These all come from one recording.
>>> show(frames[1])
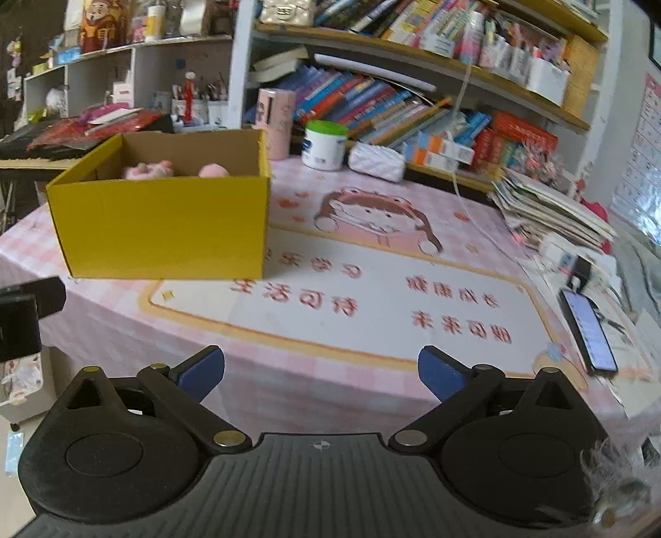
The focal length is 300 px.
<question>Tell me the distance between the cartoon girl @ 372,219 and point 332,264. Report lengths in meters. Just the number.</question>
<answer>0.158</answer>
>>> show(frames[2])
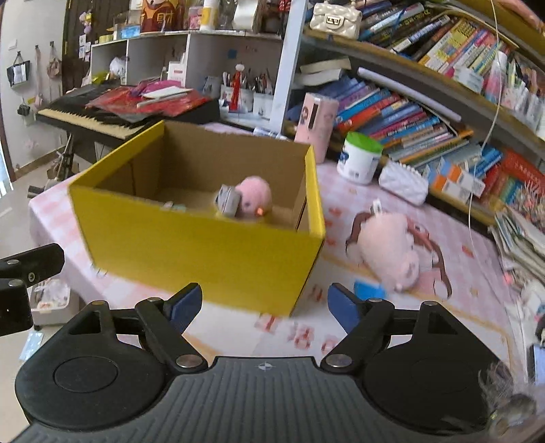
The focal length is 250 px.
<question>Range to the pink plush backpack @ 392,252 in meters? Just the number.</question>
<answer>0.301</answer>
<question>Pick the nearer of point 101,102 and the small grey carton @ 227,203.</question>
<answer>small grey carton @ 227,203</answer>
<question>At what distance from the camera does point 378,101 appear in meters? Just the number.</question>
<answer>0.590</answer>
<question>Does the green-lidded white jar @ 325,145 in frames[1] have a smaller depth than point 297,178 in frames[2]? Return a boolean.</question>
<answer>False</answer>
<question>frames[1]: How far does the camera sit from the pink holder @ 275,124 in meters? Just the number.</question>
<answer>0.627</answer>
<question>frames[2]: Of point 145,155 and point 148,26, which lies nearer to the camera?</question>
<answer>point 145,155</answer>
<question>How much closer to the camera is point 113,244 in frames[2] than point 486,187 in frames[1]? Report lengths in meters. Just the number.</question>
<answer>0.482</answer>
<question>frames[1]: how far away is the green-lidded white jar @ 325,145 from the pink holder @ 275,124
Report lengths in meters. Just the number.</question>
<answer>0.123</answer>
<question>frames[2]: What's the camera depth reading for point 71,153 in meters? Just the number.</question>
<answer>1.059</answer>
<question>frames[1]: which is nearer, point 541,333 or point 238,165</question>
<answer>point 541,333</answer>
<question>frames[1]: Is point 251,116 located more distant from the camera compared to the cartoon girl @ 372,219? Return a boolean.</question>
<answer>True</answer>
